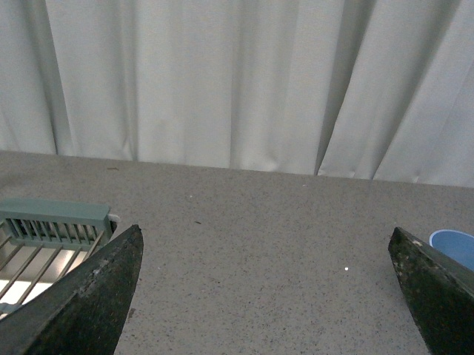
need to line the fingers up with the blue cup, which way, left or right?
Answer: Easy: right.
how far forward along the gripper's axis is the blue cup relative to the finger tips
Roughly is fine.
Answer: The blue cup is 22 centimetres ahead.
